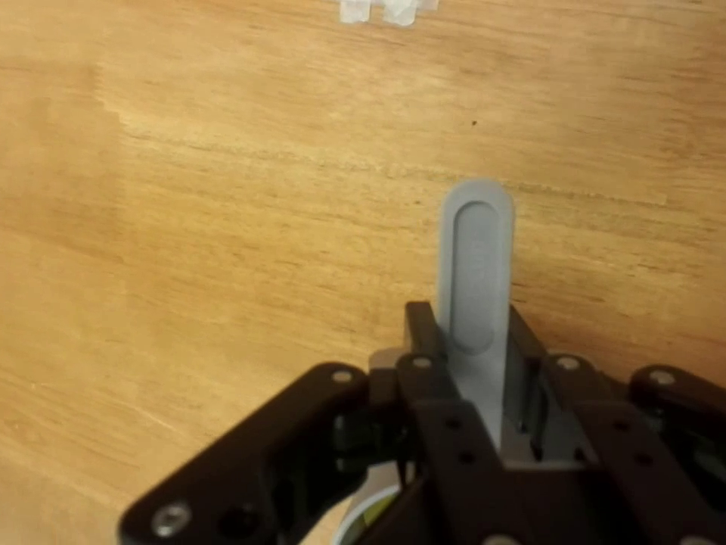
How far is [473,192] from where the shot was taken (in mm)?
144

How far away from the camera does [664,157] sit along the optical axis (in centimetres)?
18.9

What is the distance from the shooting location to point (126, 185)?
28.0 cm

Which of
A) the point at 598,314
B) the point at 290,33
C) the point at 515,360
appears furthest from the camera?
the point at 290,33

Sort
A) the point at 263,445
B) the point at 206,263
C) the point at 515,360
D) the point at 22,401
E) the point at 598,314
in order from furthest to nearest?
the point at 22,401 → the point at 206,263 → the point at 598,314 → the point at 515,360 → the point at 263,445

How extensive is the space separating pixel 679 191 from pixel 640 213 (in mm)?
14

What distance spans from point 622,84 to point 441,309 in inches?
4.24

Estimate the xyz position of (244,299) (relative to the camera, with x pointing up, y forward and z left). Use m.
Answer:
(-0.013, 0.265, 0.057)

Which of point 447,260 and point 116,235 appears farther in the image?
point 116,235

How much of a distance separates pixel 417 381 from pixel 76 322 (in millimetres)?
259

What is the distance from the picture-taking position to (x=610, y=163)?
0.195m

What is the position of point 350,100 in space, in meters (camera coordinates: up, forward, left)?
(0.070, 0.227, 0.005)

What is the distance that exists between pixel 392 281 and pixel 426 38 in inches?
3.78

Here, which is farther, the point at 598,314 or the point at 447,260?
the point at 598,314

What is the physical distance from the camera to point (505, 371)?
0.495 ft

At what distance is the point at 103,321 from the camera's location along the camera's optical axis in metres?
0.304

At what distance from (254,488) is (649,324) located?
0.538ft

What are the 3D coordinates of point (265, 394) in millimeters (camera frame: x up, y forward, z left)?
(-60, 271, 48)

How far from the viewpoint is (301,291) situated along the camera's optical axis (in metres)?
0.252

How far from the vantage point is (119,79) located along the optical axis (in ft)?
0.885

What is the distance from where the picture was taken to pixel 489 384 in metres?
0.150

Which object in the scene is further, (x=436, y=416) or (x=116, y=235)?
(x=116, y=235)

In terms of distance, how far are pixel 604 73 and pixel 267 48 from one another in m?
0.134
